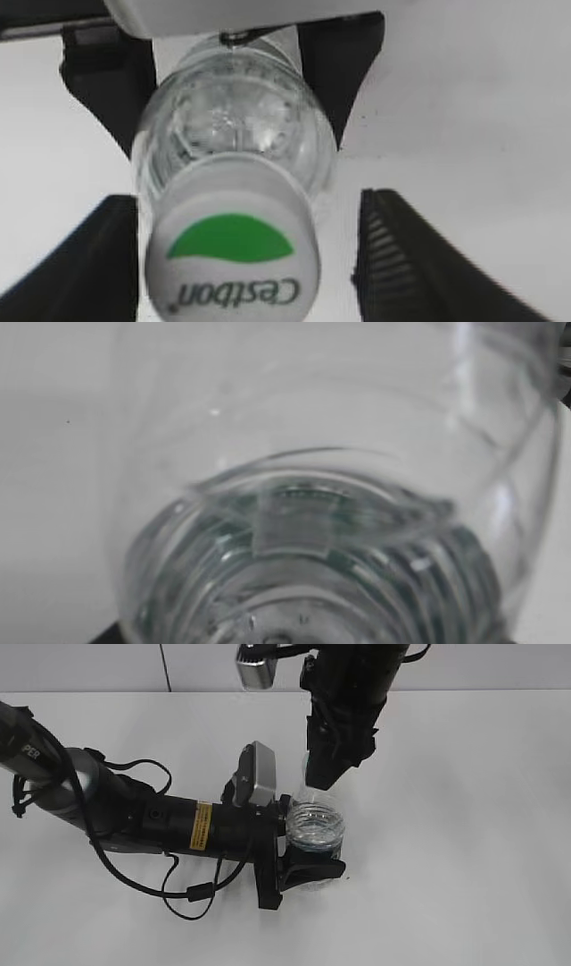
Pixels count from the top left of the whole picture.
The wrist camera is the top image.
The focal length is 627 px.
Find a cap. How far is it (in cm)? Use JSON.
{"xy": [229, 265], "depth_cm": 10.8}
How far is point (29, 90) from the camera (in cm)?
27.8
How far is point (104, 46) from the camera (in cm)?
19.4
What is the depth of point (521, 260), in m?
0.289
